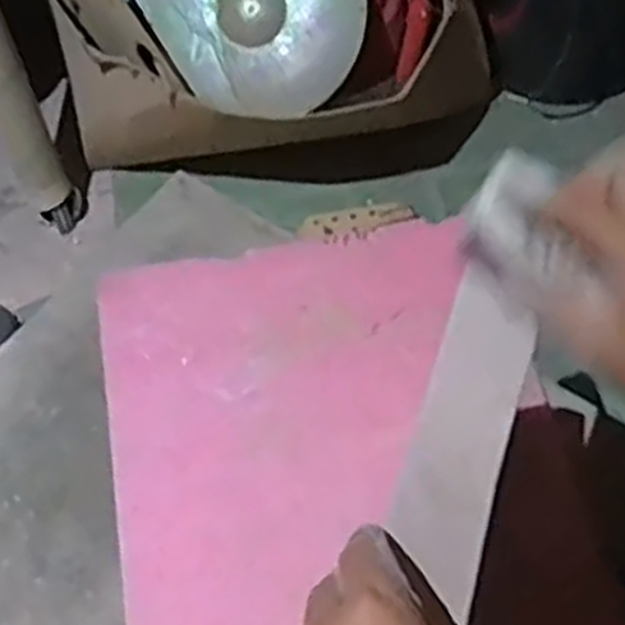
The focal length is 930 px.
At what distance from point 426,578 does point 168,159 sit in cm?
101.2

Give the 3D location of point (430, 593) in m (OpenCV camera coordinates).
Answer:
(0.048, 0.114, 0.380)

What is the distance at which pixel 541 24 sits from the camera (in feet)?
4.33

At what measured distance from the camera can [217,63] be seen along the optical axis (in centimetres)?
121.7

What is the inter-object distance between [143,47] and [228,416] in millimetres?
661

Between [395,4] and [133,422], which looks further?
[395,4]

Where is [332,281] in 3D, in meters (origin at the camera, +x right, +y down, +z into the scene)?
(0.017, -0.026, 0.778)

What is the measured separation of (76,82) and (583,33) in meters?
0.72

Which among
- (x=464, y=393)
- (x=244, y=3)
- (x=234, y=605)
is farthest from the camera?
(x=244, y=3)

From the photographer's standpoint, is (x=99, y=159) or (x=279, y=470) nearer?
(x=279, y=470)

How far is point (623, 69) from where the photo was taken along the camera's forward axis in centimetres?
138.7

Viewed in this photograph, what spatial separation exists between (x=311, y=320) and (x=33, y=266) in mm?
670

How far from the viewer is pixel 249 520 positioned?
2.239 feet

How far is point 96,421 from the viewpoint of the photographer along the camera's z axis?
72.4 cm

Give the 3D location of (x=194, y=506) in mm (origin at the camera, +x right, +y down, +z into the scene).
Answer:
(-86, 143, 685)

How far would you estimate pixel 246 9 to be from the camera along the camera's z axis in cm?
120.6

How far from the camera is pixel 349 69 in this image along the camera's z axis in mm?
1202

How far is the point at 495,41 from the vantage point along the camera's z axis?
138.2 cm

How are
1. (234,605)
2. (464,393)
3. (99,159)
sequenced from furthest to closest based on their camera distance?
(99,159), (234,605), (464,393)

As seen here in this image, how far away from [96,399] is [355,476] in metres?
0.21

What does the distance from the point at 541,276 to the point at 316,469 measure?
12.70 inches

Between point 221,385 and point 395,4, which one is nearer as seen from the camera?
point 221,385

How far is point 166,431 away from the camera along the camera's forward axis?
714 millimetres
